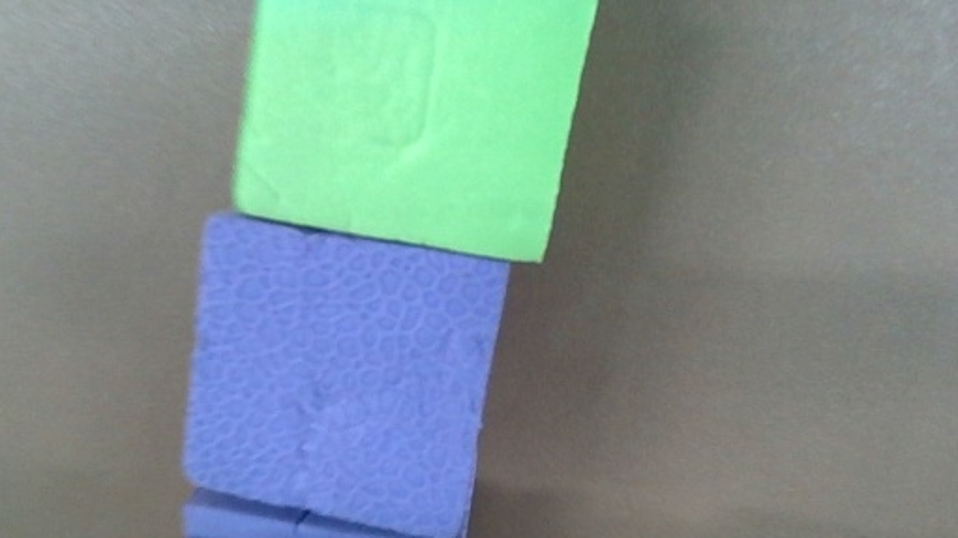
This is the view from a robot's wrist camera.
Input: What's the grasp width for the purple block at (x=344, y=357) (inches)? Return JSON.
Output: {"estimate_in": 2.3}
